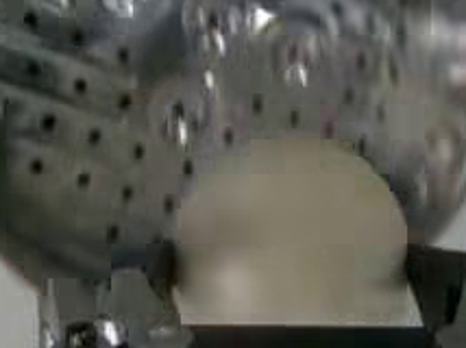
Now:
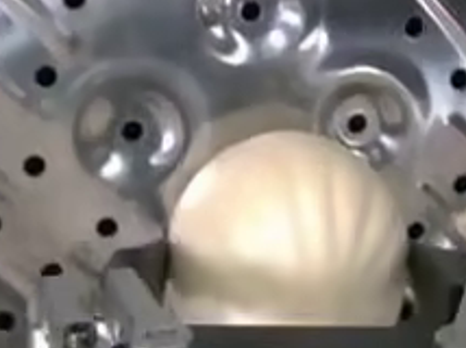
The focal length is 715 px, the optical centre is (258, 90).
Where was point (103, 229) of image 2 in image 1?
[187, 171]
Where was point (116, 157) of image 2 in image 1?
[177, 127]
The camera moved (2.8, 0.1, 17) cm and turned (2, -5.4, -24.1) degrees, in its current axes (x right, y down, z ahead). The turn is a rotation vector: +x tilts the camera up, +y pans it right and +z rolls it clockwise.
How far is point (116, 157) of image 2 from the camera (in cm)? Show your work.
Match in image 1: (177, 127)
Lens distortion: small
Without the rotation = (177, 127) rotated by (-2, 5.4, 24.1) degrees = (230, 129)
Parallax in x = 230 - 116 = 114 px
Pixels from centre = 230 - 258 = -28 px
Depth = (focal length * move right - pixels from centre * move ahead) / parallax = (715 * 2.8 - (-28) * 17) / 114 = (2002 - (-476)) / 114 = 2478 / 114 = 21.7 cm
